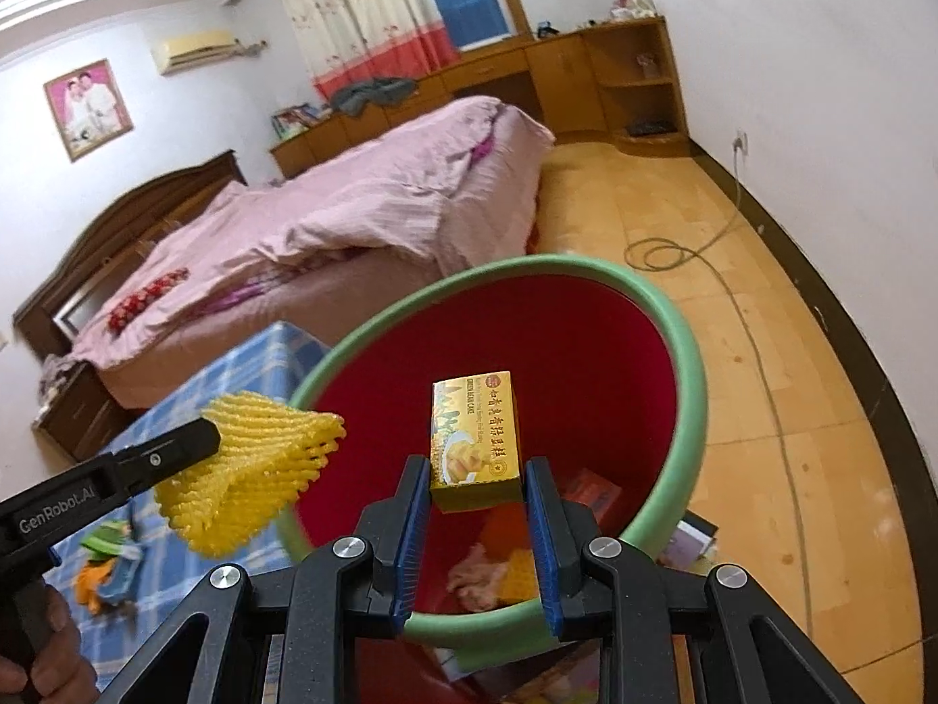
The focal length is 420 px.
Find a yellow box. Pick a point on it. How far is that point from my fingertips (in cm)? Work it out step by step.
Where the fingertips would meet: at (485, 475), depth ≈ 12.9 cm
Yellow box: at (474, 432), depth ≈ 12.4 cm
Ahead = object depth - fingertip depth = 12.4 - 12.9 = -0.5 cm
Right of the fingertips ≈ -0.3 cm
Down from the fingertips ≈ -1.5 cm
Total distance = √(ahead² + right² + down²) = √((-0.5)² + (-0.3)² + (-1.5)²) = 1.6 cm
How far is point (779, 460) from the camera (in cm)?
64.5
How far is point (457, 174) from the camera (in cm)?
94.8
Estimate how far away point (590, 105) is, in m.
2.292
